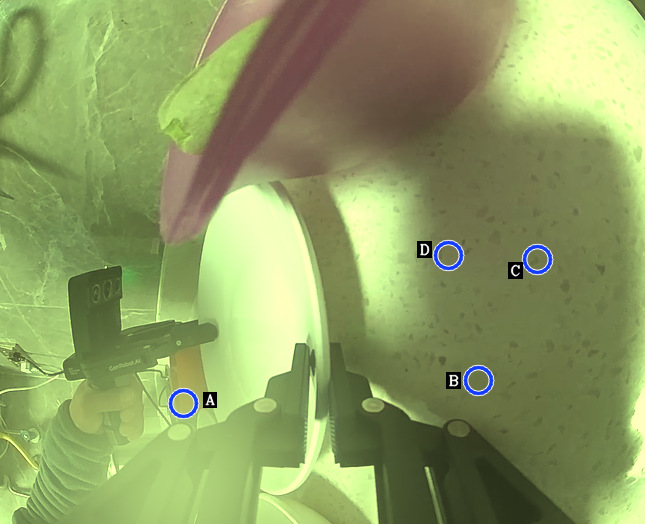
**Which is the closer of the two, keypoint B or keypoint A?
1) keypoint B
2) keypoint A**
1

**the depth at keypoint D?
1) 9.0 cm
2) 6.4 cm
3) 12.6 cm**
1

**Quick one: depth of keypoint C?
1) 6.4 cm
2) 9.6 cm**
1

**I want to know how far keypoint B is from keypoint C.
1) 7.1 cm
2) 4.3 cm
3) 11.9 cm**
2

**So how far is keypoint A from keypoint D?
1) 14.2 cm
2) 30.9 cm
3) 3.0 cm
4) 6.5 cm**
2

